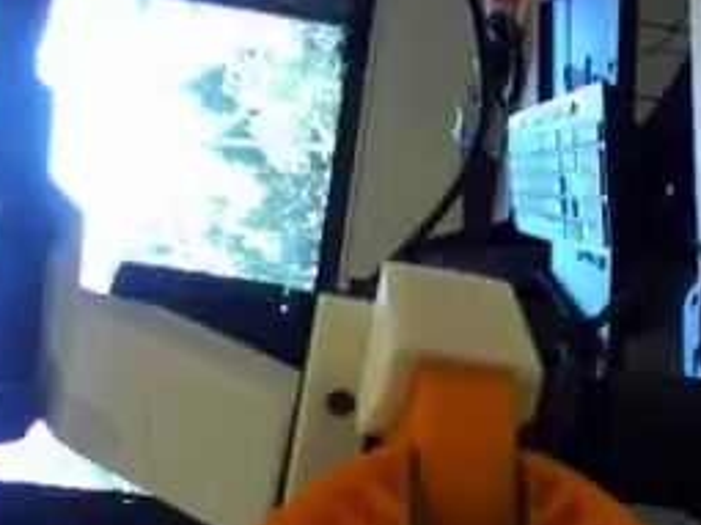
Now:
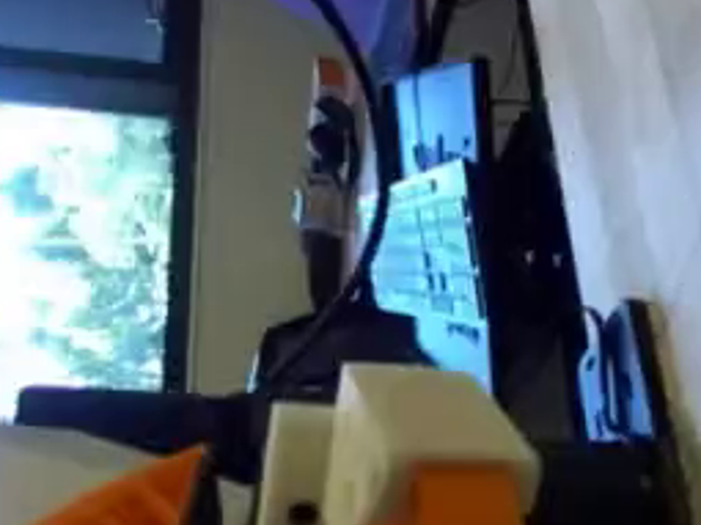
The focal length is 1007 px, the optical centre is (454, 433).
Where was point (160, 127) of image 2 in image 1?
[337, 35]
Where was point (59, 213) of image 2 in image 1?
[240, 114]
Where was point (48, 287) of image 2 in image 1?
[225, 185]
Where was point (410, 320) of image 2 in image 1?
[546, 244]
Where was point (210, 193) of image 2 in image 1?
[375, 104]
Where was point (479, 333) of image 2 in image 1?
[604, 262]
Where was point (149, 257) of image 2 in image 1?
[323, 164]
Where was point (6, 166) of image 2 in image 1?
[197, 64]
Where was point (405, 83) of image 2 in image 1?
[560, 1]
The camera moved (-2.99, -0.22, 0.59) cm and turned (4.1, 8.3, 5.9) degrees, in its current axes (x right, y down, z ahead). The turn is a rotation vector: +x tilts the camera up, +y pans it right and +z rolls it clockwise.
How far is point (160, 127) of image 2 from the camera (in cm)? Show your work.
Same point in image 1: (337, 35)
Lens distortion: small
Corrected for the turn = (337, 35) rotated by (-4.1, -8.3, -5.9) degrees = (153, 127)
Parallax in x = 153 - 160 = -7 px, too small to triangulate
Depth by eye ≈ 301.8 cm
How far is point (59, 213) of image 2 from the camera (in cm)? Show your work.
Same point in image 1: (240, 114)
Lens distortion: small
Corrected for the turn = (240, 114) rotated by (-4.1, -8.3, -5.9) degrees = (58, 211)
Parallax in y = 211 - 213 = -2 px, too small to triangulate
Depth by eye ≈ 286.3 cm
